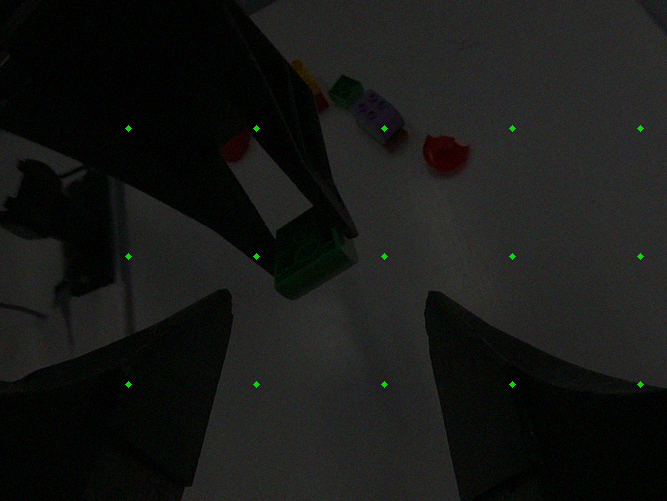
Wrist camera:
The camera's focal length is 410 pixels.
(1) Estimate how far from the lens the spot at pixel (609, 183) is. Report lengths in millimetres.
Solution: 397 millimetres
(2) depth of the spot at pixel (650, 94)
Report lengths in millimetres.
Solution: 410 millimetres
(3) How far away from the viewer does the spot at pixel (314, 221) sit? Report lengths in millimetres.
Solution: 188 millimetres
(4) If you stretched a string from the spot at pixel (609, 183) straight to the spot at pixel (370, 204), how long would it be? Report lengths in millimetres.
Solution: 242 millimetres
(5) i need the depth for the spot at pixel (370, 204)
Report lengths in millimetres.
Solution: 475 millimetres
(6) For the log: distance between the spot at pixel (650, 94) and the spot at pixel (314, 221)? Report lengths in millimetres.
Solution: 420 millimetres
